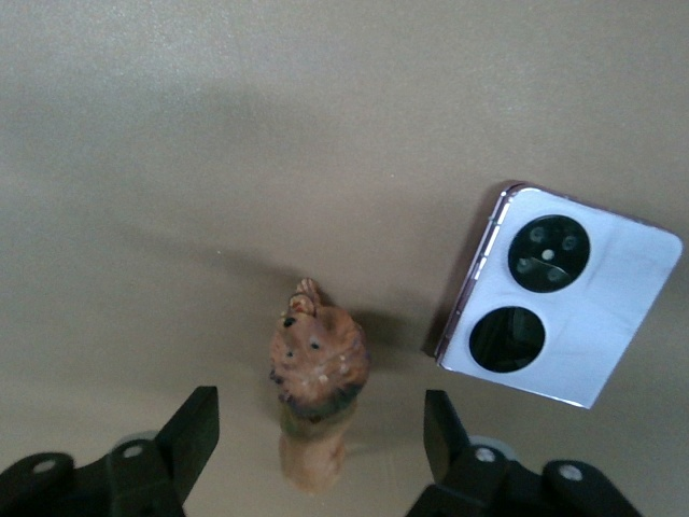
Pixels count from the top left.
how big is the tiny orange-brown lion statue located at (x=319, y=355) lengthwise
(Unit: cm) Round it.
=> 8 cm
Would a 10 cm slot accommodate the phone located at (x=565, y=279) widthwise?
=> yes
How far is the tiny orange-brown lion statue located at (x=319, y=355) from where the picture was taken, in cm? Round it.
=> 12 cm
